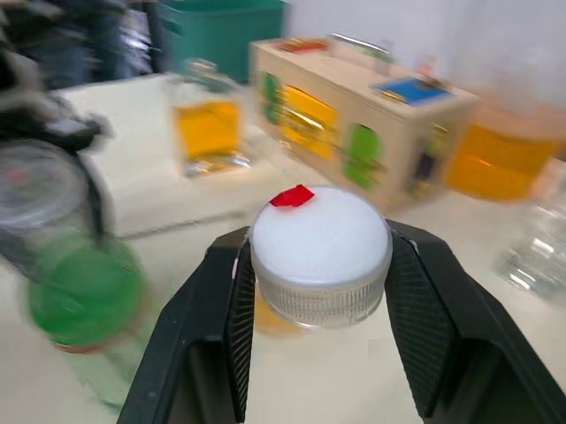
Input: Estimate how far the white cap seen at 320,251 lies from the spot at pixel 259,256 in the physical scene. Report lengths in millimetres.
Output: 14 mm
Input: is the white cap seen at 320,251 more distant from the lens than the spot at pixel 74,127
a) Yes
b) No
Output: b
Input: Find the depth of the spot at pixel 320,281.
a) 298 mm
b) 147 mm
c) 603 mm
d) 73 mm
Output: d
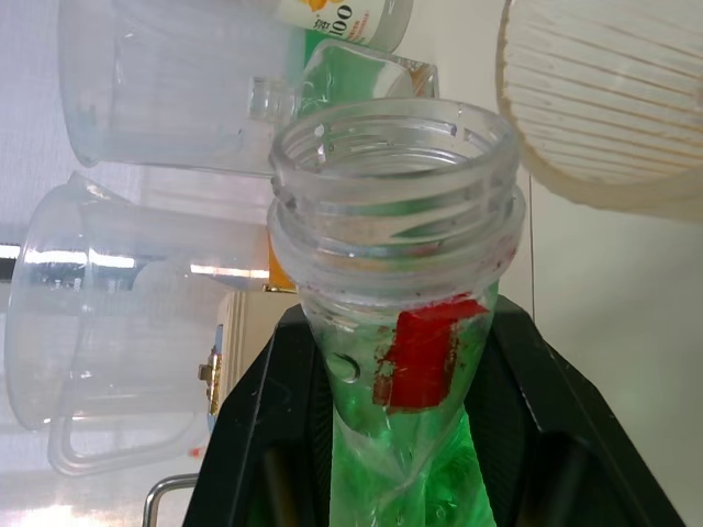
Input: Estimate how far the spot at pixel 411,346 lies from the spot at pixel 595,401 in the physical scene.
a) 12 mm
b) 27 mm
Output: b
Input: is the juice bottle seen at 400,329 more distant from the lens than the spot at pixel 385,54
a) No
b) Yes
Output: a
Input: Find the depth of the spot at pixel 444,334.
a) 38 mm
b) 104 mm
c) 63 mm
Output: c
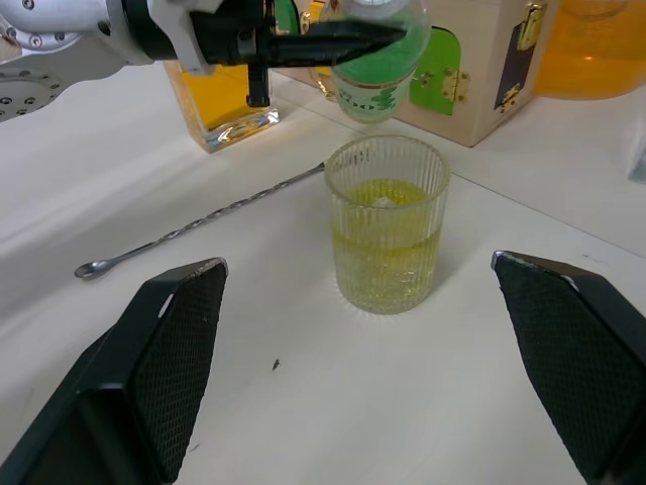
Input: Estimate how far the spot at pixel 417,410 lies from the square bottle seen at 217,102 in the physical scene.
a) 696 mm
b) 3145 mm
c) 328 mm
d) 1480 mm
Output: c
Input: is the spot at pixel 362,238 more distant from the lens than the square bottle seen at 217,102
a) No
b) Yes
Output: a
Input: Find the depth of the spot at pixel 456,377.
a) 127 mm
b) 232 mm
Output: b
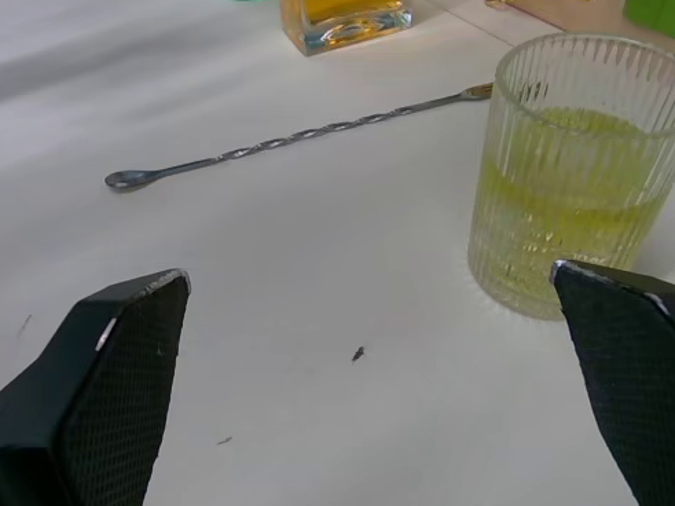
Input: Estimate how far the spot at pixel 270,241 lies from the spot at pixel 114,345 in the physical scene.
a) 94 mm
b) 205 mm
c) 20 mm
d) 43 mm
Output: b
Input: is the spot at pixel 463,14 more distant from the lens than the spot at pixel 114,345
a) Yes
b) No
Output: a
Input: Find the depth of the spot at pixel 337,142.
a) 326 mm
b) 704 mm
c) 151 mm
Output: a
